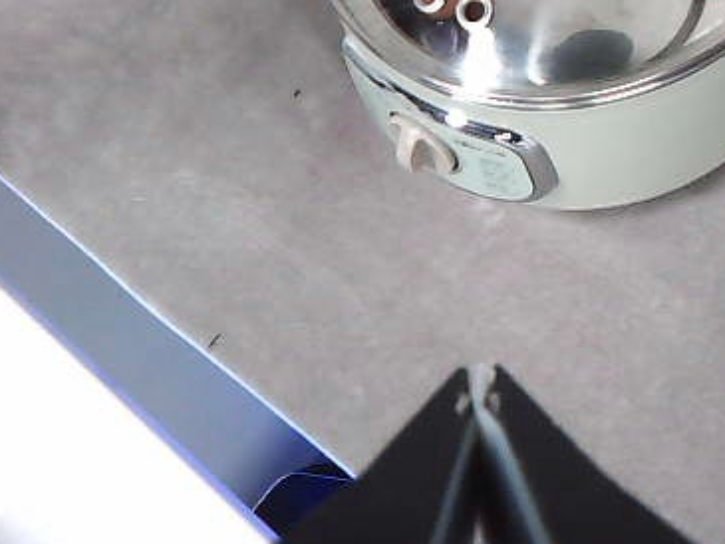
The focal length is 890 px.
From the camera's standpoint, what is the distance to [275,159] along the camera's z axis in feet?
1.801

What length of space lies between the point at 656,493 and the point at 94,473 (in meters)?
0.299

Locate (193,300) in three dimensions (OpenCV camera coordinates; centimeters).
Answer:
(-9.6, 1.6, 53.6)

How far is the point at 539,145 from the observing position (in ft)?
1.259

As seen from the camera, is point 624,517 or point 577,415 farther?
point 577,415

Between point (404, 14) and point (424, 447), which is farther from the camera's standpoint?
point (404, 14)

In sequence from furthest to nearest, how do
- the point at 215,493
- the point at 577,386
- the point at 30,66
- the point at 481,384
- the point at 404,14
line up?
1. the point at 30,66
2. the point at 215,493
3. the point at 577,386
4. the point at 404,14
5. the point at 481,384

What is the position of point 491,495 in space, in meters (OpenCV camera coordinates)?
(0.016, 0.028, 0.112)

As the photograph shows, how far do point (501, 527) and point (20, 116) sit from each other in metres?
0.578

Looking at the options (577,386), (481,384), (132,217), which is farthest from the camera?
(132,217)

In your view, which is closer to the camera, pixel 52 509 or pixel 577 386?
pixel 577 386

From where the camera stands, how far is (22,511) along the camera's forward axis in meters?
0.522

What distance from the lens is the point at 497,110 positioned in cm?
36.8

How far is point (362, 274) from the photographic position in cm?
51.0

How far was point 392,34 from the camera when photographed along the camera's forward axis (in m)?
0.394

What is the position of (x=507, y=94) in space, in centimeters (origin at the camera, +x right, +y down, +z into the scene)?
(5.9, -7.3, 36.1)

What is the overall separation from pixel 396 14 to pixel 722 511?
0.282 metres

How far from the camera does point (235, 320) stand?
0.525 meters

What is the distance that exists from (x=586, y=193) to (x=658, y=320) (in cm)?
8.0

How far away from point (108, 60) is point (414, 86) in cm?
29.8

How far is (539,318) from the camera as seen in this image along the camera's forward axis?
1.543ft

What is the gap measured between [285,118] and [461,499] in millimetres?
468

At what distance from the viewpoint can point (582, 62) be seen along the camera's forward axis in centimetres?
46.9
